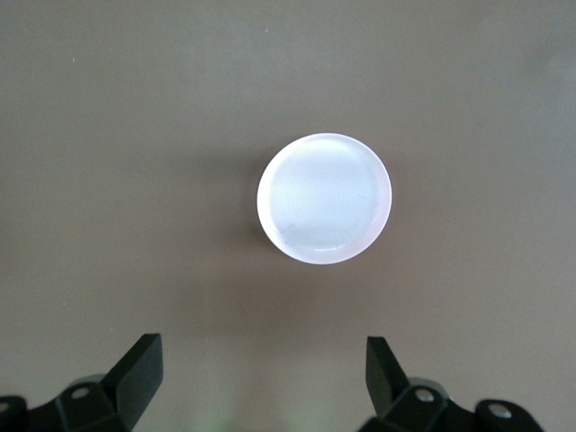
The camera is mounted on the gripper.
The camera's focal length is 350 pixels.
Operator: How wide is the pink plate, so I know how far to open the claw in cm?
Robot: 18.7
